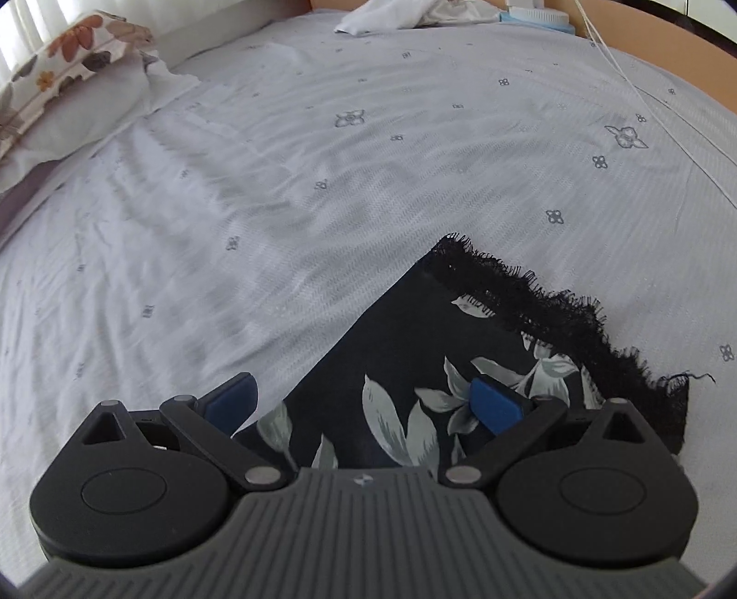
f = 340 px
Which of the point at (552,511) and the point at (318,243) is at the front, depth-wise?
point at (552,511)

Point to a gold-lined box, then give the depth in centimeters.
not in this picture

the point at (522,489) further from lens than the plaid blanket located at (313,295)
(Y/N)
no plaid blanket in view

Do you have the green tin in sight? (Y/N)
N

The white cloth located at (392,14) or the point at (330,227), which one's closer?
point at (330,227)

